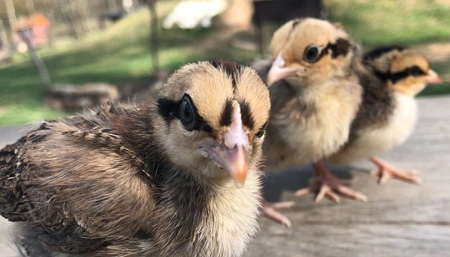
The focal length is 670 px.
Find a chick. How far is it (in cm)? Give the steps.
Location: (310, 102)
Opposite edges: (288, 225), (314, 20)
Size in pixels = sqrt((314 - 288)**2 + (225 - 20)**2) = 207 px
Physical size ~ 10.0 cm
Distance = focal length * physical size / size in pixels = 670 * 10.0 / 207 = 32.4 cm
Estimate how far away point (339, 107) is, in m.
0.320
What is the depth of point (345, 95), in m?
0.321
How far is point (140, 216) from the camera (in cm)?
24.6
